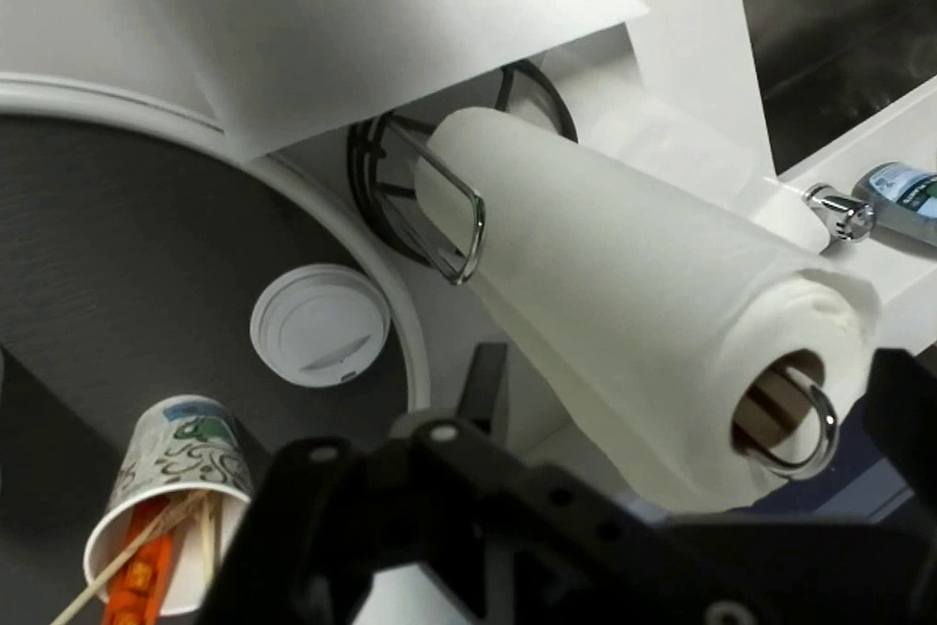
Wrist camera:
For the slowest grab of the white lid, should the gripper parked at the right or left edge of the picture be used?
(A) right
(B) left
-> A
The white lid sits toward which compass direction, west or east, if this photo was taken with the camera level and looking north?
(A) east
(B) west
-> B
